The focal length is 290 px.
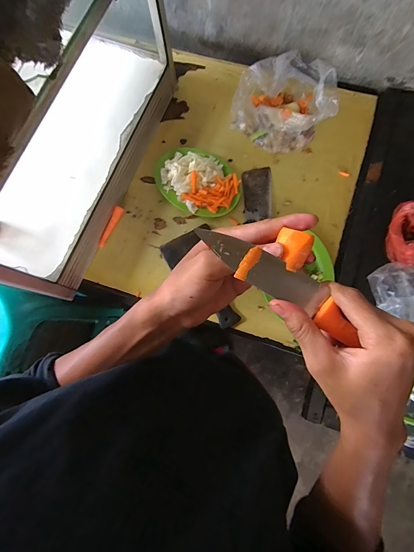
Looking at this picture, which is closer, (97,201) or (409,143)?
(97,201)

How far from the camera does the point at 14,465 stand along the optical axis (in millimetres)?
169

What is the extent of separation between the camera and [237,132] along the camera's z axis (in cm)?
85.6

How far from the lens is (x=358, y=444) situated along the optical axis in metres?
0.228

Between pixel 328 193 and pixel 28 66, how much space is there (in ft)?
2.335

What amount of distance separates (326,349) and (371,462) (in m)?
0.110

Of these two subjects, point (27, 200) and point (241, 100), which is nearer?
point (27, 200)

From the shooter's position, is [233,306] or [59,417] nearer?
[59,417]

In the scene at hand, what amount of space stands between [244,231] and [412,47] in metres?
0.918

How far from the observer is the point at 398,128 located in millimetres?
845

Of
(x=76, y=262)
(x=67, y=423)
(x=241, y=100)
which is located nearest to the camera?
(x=67, y=423)

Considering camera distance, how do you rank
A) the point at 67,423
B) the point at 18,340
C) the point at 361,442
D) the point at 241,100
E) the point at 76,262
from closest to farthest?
the point at 67,423
the point at 361,442
the point at 18,340
the point at 76,262
the point at 241,100

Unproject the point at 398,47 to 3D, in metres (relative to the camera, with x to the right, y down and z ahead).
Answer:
(0.512, -0.609, 0.766)

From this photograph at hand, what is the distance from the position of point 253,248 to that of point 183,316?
94 millimetres

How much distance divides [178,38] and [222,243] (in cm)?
107.3

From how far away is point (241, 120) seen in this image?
0.825m

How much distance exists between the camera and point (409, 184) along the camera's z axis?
0.783 m

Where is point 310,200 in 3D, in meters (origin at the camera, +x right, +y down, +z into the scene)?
(0.285, -0.208, 0.788)

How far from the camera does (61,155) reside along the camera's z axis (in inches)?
29.28

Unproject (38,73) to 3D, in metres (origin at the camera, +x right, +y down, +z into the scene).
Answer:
(-0.282, -0.339, 0.479)

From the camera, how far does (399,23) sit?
2.342ft

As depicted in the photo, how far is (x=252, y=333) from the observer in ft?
2.335

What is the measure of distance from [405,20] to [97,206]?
886 millimetres
